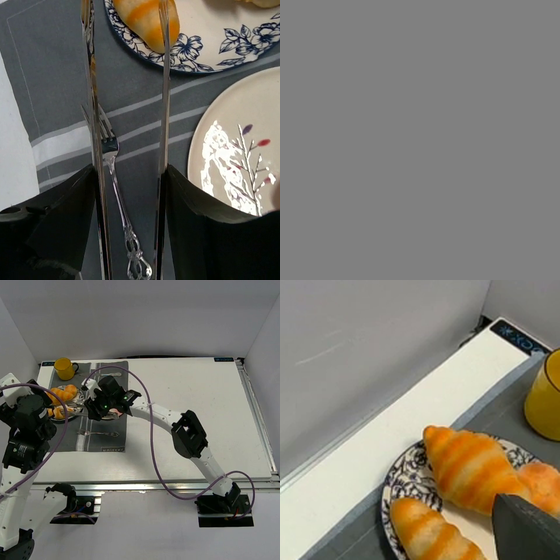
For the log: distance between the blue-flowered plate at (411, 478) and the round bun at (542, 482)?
14.1 cm
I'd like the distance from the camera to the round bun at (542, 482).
56.2 cm
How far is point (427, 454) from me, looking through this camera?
57.4 cm
